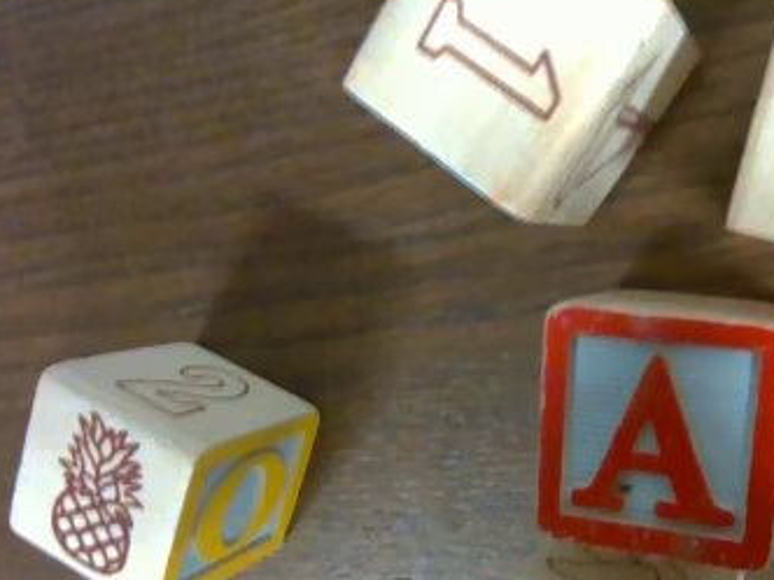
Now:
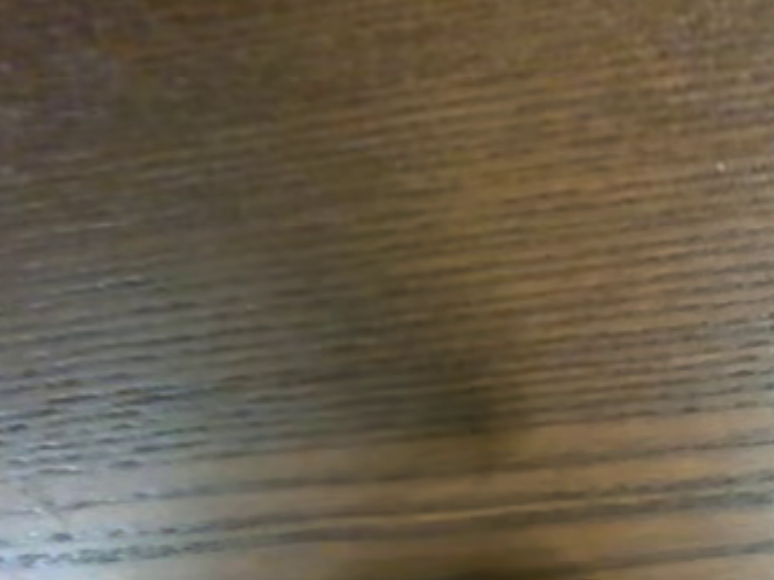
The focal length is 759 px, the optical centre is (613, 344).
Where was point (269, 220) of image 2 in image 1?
out of view
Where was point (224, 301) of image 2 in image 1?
out of view
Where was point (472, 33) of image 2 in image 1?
out of view
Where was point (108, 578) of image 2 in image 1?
out of view
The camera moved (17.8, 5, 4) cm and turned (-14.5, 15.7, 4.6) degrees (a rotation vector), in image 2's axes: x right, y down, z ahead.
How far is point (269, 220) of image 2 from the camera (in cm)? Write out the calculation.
Same point in image 1: out of view, so can't triangulate
Depth by eye ≈ 10.4 cm
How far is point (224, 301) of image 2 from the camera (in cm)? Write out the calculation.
Same point in image 1: out of view, so can't triangulate
Depth by eye ≈ 10.9 cm
